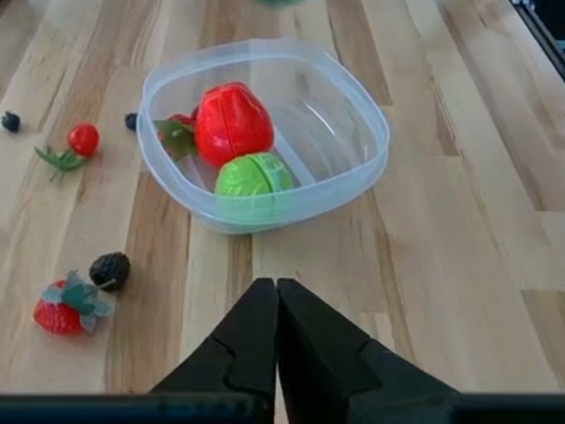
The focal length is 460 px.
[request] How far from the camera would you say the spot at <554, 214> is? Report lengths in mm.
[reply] 377 millimeters
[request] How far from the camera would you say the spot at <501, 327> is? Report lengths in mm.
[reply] 310 millimeters
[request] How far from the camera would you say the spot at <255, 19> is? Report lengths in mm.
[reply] 519 millimeters
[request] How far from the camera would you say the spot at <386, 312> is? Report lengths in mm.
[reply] 306 millimeters
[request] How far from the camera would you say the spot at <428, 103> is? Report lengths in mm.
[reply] 451 millimeters
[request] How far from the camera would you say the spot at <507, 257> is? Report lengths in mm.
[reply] 346 millimeters
